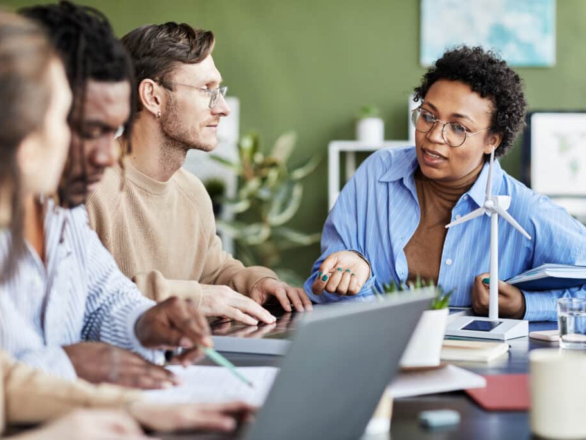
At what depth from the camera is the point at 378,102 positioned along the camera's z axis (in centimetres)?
498

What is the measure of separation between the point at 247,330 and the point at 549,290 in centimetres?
81

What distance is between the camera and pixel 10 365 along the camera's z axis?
0.88m

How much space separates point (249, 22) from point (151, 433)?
4.49 metres

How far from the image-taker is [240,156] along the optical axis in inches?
187

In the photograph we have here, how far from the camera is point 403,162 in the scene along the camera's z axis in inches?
89.1

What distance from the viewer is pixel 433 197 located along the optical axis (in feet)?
7.33

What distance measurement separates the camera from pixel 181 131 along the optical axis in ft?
7.14

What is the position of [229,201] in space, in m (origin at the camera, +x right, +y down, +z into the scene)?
(-0.42, -0.12, 4.65)

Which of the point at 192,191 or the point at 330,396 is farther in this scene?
the point at 192,191

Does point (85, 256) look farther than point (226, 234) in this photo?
No

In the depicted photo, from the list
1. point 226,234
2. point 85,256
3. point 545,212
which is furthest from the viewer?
point 226,234

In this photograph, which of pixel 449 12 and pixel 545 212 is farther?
pixel 449 12

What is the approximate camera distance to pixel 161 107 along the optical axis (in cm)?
218

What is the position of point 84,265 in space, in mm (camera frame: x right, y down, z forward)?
(-356, 78, 1214)

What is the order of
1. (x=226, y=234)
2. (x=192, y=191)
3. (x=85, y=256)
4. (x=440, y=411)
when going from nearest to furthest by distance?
(x=440, y=411) → (x=85, y=256) → (x=192, y=191) → (x=226, y=234)

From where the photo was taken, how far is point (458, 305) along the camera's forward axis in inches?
78.3

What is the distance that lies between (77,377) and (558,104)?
4.54 meters

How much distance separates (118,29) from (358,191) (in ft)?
11.4

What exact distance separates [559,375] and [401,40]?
14.5ft

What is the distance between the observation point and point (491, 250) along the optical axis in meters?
1.65

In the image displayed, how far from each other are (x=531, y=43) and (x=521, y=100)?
9.66 feet

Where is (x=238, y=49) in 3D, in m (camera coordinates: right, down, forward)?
(-0.39, -1.20, 5.02)
